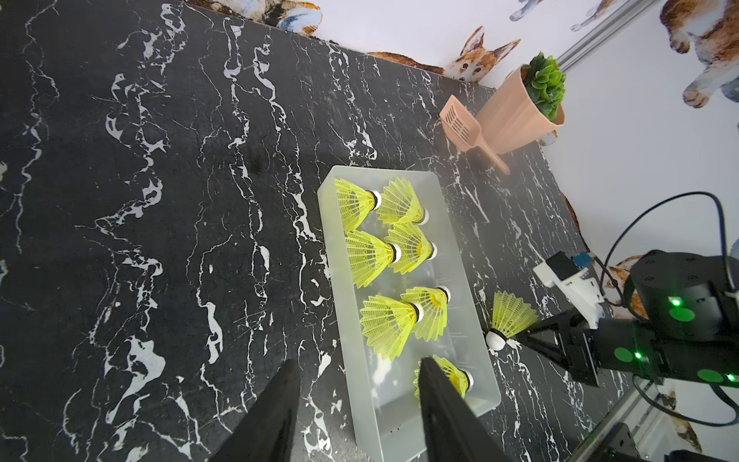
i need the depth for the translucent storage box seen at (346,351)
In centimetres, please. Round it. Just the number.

28

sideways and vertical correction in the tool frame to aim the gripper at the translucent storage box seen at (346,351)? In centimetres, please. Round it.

left: 2, then down: 16

